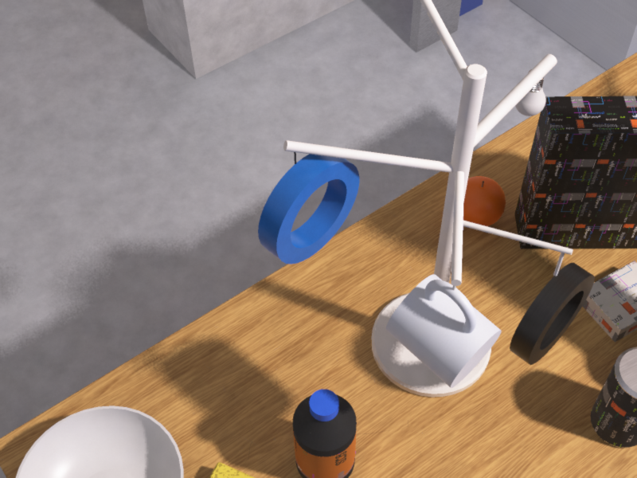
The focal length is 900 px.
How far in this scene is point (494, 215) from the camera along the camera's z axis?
118.8cm

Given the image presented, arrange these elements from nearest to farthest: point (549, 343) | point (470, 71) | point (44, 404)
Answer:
1. point (470, 71)
2. point (549, 343)
3. point (44, 404)

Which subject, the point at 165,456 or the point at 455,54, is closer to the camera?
the point at 455,54

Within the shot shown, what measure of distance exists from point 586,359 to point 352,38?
1674 millimetres

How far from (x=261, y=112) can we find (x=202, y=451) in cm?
150.0

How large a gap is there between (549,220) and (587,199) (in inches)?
2.22

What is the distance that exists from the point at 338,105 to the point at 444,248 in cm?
153.5

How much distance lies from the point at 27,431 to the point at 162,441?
0.570 ft

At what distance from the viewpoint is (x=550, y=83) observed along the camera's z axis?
2.47 m

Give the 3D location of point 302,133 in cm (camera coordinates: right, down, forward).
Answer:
(-4.3, -27.8, 237.1)

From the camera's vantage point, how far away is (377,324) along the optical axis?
1120 millimetres

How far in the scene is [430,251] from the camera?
120.4cm

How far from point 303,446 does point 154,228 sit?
1329 millimetres

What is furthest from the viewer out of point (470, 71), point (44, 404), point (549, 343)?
point (44, 404)

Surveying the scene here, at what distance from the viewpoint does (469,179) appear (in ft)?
3.94

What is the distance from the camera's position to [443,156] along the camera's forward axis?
7.594 ft

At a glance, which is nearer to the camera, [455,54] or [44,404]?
[455,54]

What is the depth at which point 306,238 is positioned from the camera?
0.87 m

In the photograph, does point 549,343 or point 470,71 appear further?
point 549,343

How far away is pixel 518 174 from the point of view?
1283 millimetres

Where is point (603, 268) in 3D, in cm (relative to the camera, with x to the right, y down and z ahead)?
(37.5, 3.8, 118.3)

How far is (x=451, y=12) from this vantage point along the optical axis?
252.6cm

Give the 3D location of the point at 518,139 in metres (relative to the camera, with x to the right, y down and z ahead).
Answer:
(0.294, -0.147, 1.324)
